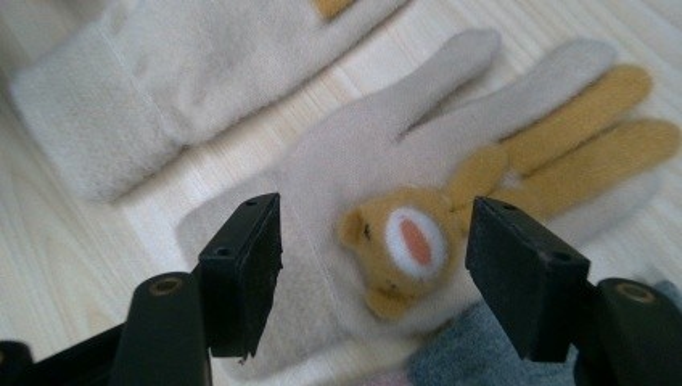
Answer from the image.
the spot at 327,74 depth estimate	0.166m
range to the spot at 443,343	0.131m
estimated depth of the spot at 547,92	0.140m
straight-line distance the spot at 327,74 to the spot at 464,81	0.063m
the spot at 464,81 z-depth	0.155m
the spot at 343,250 range from camera	0.139m
